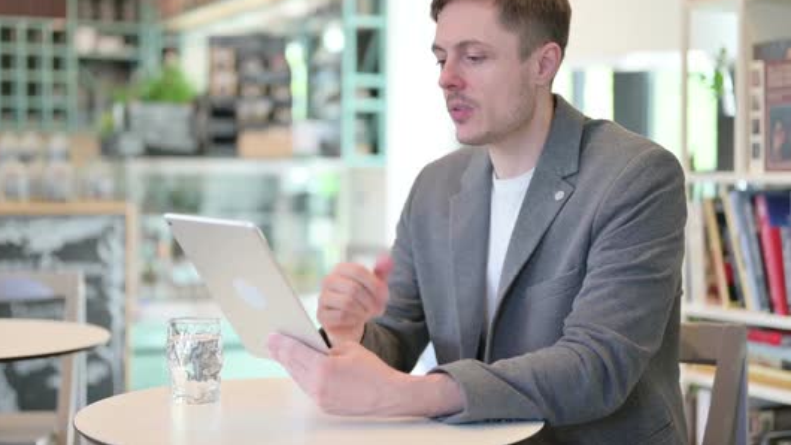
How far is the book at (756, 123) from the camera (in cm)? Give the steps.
Opposite edges: (756, 60), (755, 173)
Actual size ≈ 31.0 cm
Size in the image = √((756 − 755)² + (173 − 60)²) = 113 px
Focal length ≈ 1220 px
Depth = focal length × actual size / size in the image = 1220 × 31.0 / 113 = 334.7 cm
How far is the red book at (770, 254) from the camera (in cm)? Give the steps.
Opposite edges: (774, 200), (773, 312)
Actual size ≈ 30.2 cm
Size in the image = √((774 − 773)² + (312 − 200)²) = 112 px
Depth = focal length × actual size / size in the image = 1220 × 30.2 / 112 = 329.0 cm
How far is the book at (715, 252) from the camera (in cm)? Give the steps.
Opposite edges: (707, 199), (726, 306)
Actual size ≈ 31.2 cm
Size in the image = √((726 − 707)² + (306 − 199)²) = 109 px
Depth = focal length × actual size / size in the image = 1220 × 31.2 / 109 = 349.2 cm
